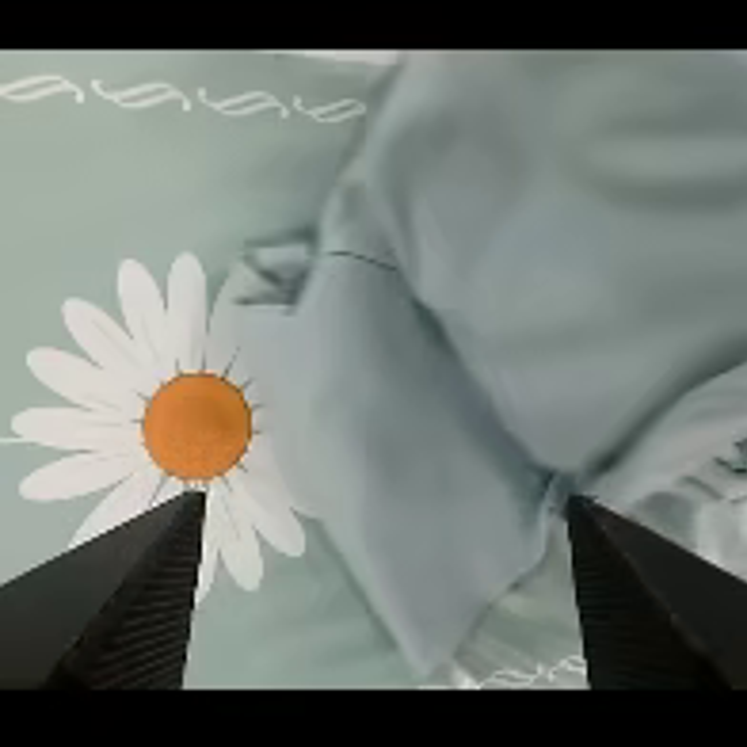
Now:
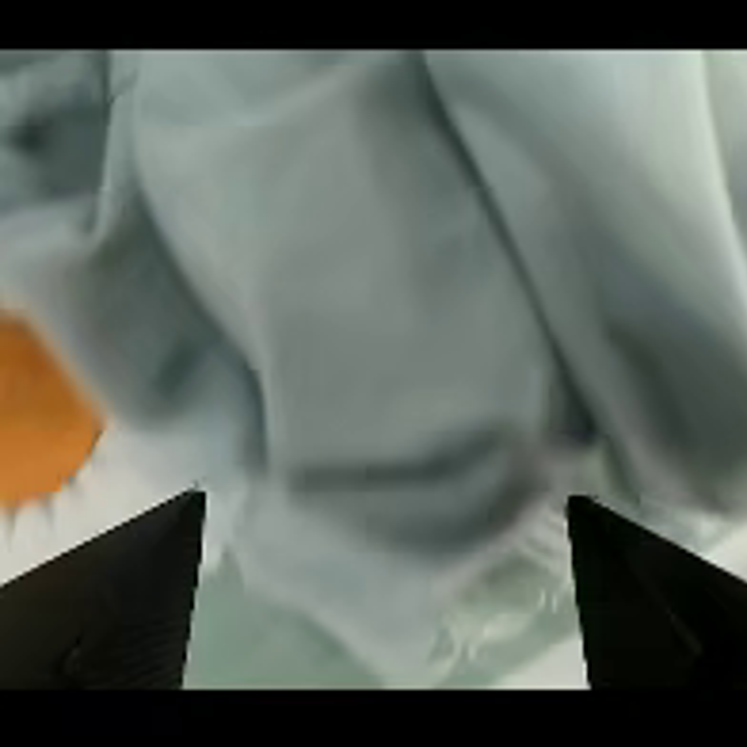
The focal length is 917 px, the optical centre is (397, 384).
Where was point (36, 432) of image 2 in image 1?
[205, 441]
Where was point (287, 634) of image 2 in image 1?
[336, 630]
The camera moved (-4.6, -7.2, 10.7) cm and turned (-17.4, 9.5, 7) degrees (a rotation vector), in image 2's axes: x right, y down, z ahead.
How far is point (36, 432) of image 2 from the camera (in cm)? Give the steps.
Same point in image 1: (205, 441)
Lens distortion: small
Without the rotation = (205, 441) rotated by (17.4, -9.5, -7) degrees = (23, 189)
Disparity in y = 189 - 432 = -243 px
Pixels from centre = 189 - 384 = -195 px
Depth = (focal length * move down - pixels from centre * move ahead) / disparity = (917 * (-7.2) - (-195) * 10.7) / (-243) = (-6602.4 - (-2086.5)) / (-243) = -4515.9 / (-243) = 18.6 cm
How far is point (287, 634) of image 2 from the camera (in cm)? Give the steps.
Same point in image 1: (336, 630)
Lens distortion: small
Without the rotation = (336, 630) rotated by (17.4, -9.5, -7) degrees = (198, 363)
Disparity in y = 363 - 634 = -271 px
Pixels from centre = 363 - 384 = -21 px
Depth = (focal length * move down - pixels from centre * move ahead) / disparity = (917 * (-7.2) - (-21) * 10.7) / (-271) = (-6602.4 - (-224.7)) / (-271) = -6377.7 / (-271) = 23.5 cm
